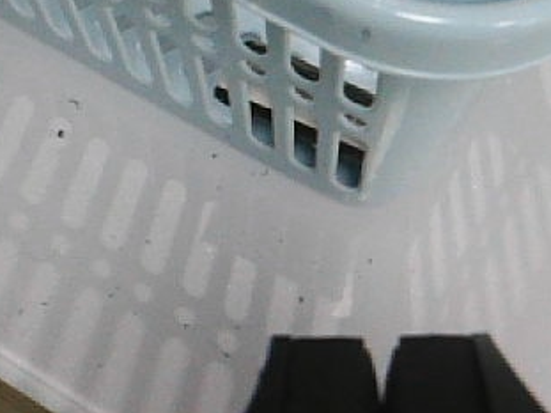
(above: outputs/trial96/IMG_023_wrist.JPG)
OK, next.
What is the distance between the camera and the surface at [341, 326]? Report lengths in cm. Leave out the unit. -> 35.4
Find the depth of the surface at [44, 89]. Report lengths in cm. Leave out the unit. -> 39.2
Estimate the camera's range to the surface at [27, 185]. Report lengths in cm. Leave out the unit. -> 37.5
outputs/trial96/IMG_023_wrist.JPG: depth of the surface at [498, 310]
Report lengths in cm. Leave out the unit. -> 35.7
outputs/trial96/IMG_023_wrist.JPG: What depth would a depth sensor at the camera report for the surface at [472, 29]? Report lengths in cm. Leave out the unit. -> 19.0
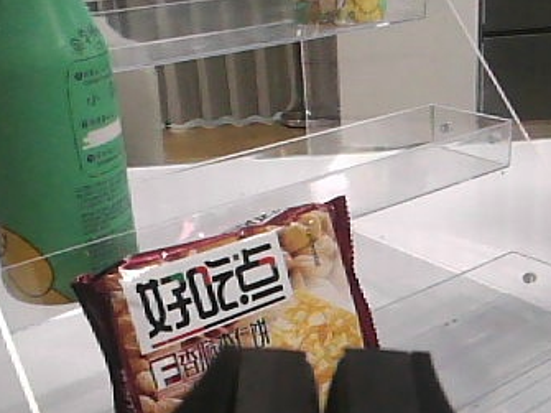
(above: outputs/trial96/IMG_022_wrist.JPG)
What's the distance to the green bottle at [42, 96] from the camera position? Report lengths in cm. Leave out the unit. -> 35.0
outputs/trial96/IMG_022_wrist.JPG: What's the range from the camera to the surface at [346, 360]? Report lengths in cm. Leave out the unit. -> 10.6
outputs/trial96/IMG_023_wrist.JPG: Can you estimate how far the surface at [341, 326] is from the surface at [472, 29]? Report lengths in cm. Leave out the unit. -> 18.7
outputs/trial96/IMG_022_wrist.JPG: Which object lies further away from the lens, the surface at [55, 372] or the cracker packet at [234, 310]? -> surface at [55, 372]
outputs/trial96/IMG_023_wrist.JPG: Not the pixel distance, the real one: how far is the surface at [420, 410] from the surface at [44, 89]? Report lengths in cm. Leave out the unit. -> 32.6
